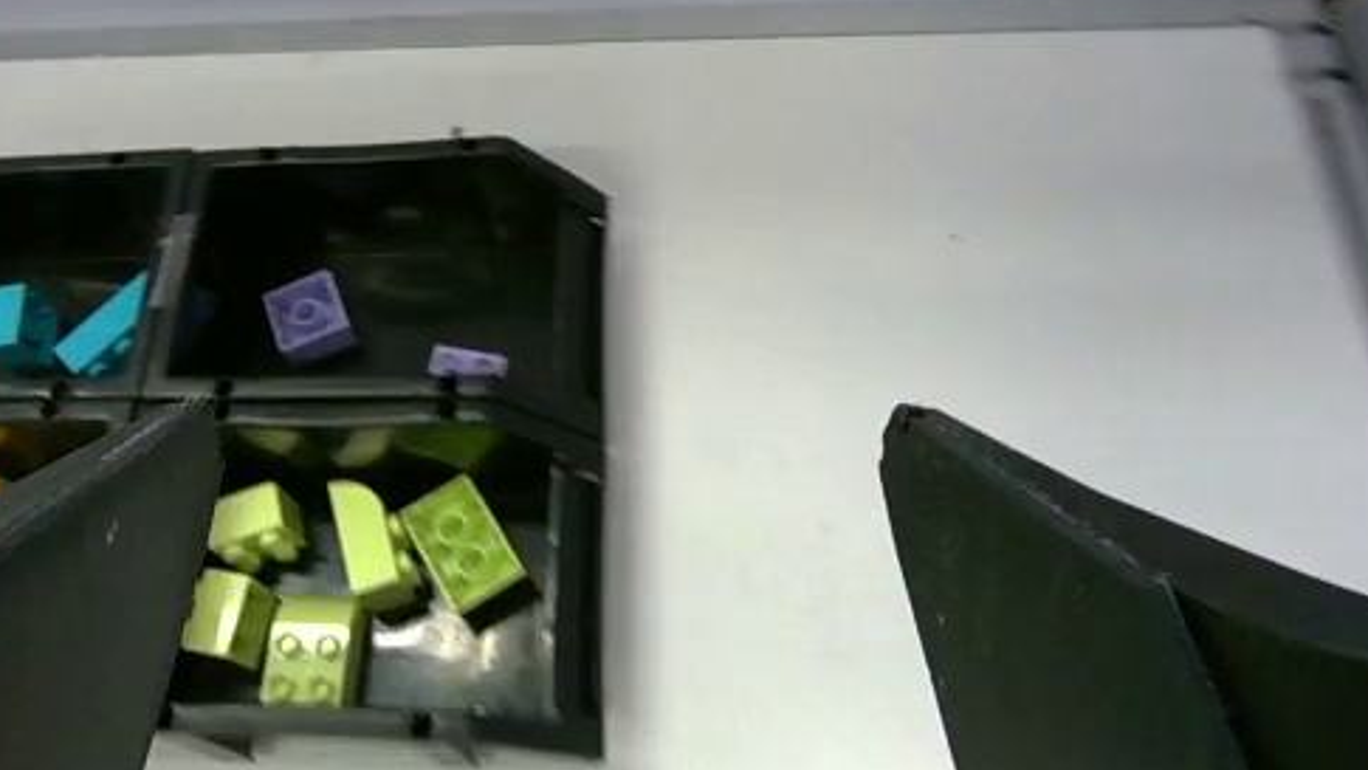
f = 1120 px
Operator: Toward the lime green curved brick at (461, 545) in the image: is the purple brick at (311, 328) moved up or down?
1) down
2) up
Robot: 1
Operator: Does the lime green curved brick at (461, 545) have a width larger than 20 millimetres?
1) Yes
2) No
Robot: 1
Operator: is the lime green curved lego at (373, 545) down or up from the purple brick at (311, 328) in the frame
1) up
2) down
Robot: 2
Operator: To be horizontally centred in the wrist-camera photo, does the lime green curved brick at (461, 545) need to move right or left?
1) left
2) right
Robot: 2
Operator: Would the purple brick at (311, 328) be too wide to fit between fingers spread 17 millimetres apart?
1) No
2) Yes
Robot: 2
